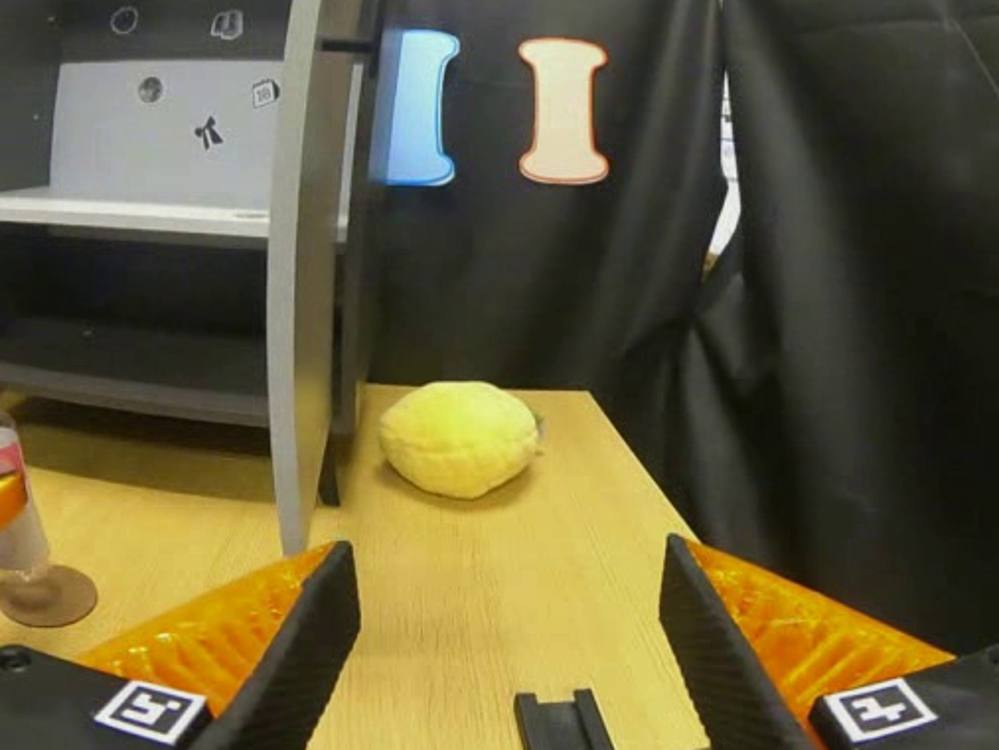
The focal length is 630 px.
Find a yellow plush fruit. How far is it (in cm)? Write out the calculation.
Pixel: (457, 431)
Endpoints: (382, 440), (537, 440)
Size in pixels = 537 - 382 = 155 px
Real size ≈ 17.9 cm
Distance from the camera = focal length × real size / size in pixels = 630 × 17.9 / 155 = 72.8 cm
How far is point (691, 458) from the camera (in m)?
1.044
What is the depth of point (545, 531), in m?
0.664
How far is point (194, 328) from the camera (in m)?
0.778
